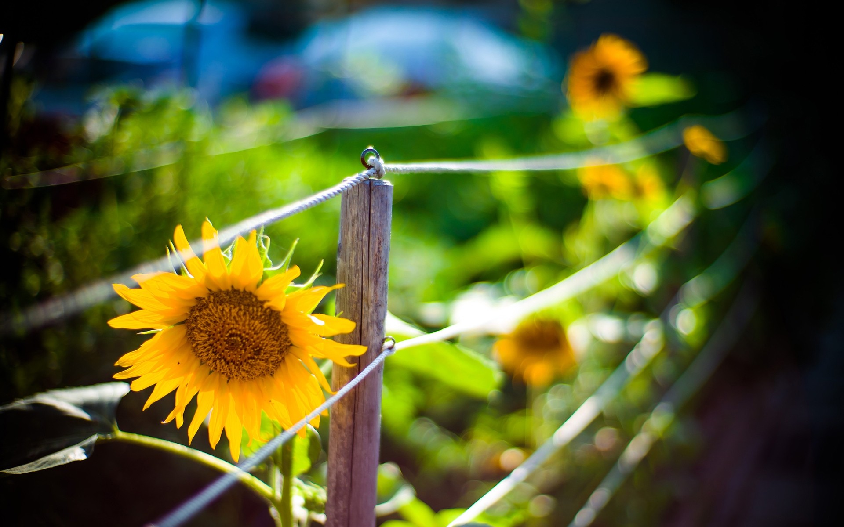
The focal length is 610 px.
Need depth of the green leaf located at x=444, y=362 from the camera. [centimeters] Leave out the unit. Answer: 57.1
What's the as-the-crow-flies distance from the spot at pixel x=256, y=282 to the green leaf located at x=444, y=362? [centimeters] Leave out the unit. Answer: 23.9
The sunflower stem located at x=195, y=457 — depth? [centimeters] Leave out the unit. Answer: 41.1
I need to know: is the sunflower center located at x=237, y=335 over 90 centimeters from the camera? (yes/no) Answer: No
Looking at this photo, is the spot at pixel x=187, y=337 or the spot at pixel x=83, y=356 farther from where the picture was taken? Answer: spot at pixel x=83, y=356
Estimate the distance that separates the spot at pixel x=260, y=383 and the sunflower stem located at x=195, y=457. [centimeters] Leave out the unit. Answer: 7.0
